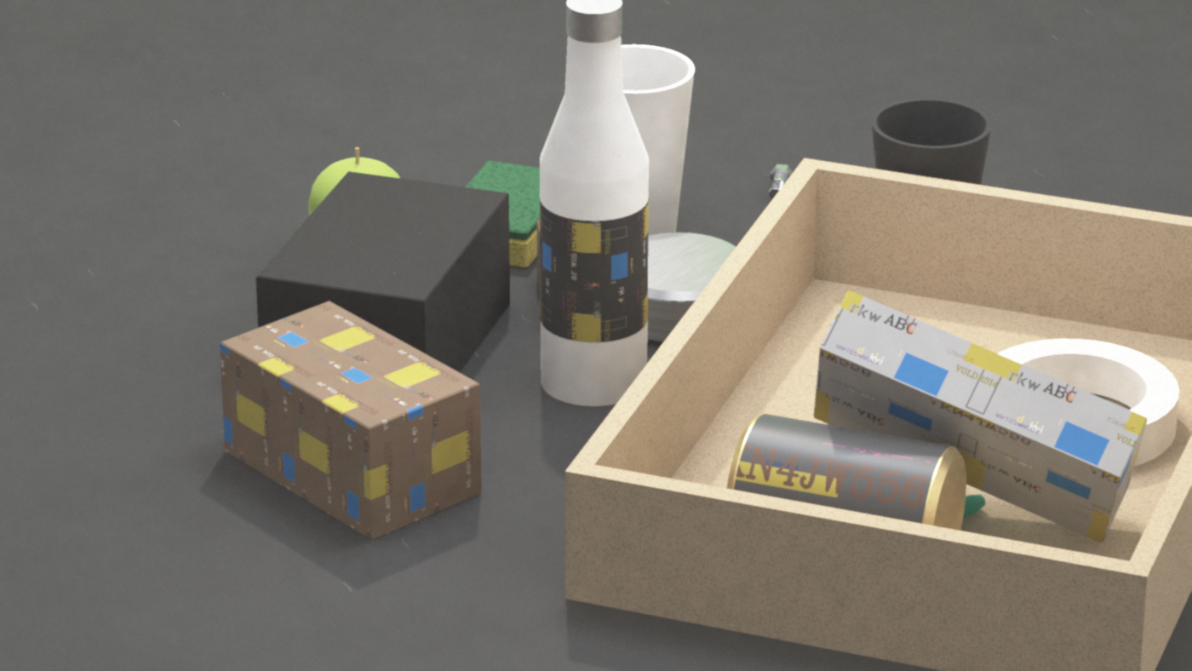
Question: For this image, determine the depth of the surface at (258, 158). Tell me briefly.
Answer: About 2.57 metres.

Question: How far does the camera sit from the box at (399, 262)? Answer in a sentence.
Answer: The box at (399, 262) sits about 2.27 metres away.

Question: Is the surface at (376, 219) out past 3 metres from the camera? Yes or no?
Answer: no

